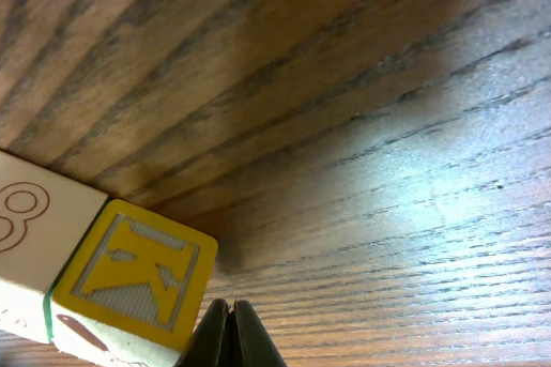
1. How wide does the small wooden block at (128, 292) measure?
29 mm.
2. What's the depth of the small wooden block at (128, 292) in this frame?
74 mm.
